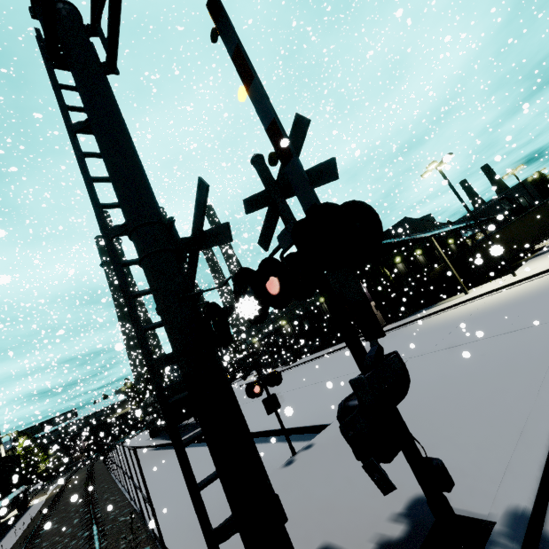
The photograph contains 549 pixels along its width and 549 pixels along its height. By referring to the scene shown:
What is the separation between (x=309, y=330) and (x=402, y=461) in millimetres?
32567

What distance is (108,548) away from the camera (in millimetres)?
6968

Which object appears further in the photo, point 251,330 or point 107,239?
point 251,330

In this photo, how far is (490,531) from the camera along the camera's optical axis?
2.86m

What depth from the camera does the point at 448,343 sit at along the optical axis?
11925 mm

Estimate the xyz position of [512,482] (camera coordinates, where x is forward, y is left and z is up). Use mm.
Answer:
(3316, -2774, -2424)

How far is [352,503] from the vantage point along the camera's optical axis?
4352 millimetres

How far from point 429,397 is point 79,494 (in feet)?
69.3

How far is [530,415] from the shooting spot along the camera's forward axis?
14.3 ft

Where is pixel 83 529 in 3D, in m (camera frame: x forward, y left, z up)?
(9.58, 6.46, -8.65)

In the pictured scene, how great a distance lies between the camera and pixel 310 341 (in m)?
37.2

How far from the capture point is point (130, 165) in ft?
12.4

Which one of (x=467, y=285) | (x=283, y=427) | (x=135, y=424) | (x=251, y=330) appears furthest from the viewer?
(x=135, y=424)

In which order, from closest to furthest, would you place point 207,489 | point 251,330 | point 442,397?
point 442,397 → point 207,489 → point 251,330

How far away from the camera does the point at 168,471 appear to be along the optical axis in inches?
513

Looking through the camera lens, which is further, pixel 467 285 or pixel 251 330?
pixel 251 330

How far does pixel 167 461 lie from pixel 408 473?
15567mm

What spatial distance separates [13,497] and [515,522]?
1066 inches

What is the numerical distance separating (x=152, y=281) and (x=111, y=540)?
335 inches

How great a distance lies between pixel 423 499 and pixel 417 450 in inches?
52.1

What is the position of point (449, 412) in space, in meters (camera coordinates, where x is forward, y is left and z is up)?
(5.67, -3.48, -2.76)

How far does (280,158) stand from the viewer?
371 cm

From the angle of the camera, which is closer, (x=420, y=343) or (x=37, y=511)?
(x=420, y=343)
